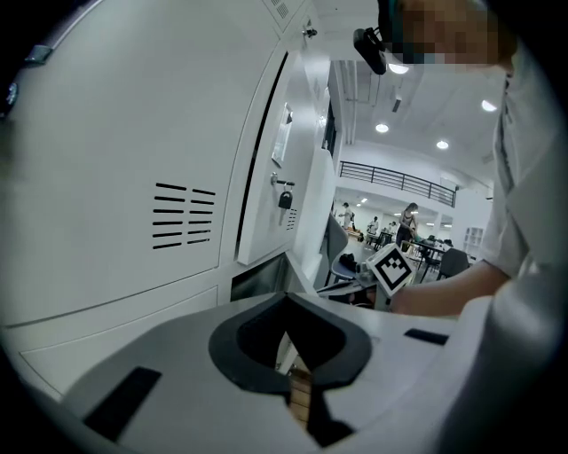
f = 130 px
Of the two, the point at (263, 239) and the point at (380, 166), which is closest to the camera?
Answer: point at (263, 239)
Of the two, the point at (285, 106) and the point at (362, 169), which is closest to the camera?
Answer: point at (285, 106)
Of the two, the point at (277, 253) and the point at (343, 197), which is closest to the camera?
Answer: point at (277, 253)
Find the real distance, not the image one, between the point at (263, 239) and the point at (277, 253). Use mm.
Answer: 134
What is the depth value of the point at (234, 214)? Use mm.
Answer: 183
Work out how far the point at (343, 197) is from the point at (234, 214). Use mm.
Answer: 6573
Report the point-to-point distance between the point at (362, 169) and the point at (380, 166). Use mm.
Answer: 825
